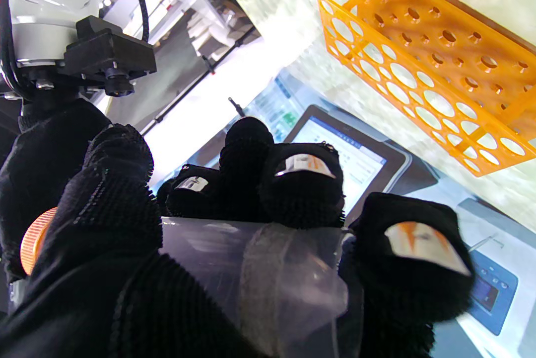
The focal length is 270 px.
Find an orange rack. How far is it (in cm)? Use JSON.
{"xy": [474, 82], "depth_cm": 23.8}
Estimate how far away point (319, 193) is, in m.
0.097
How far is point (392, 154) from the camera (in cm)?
71.3
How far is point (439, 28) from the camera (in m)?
0.227
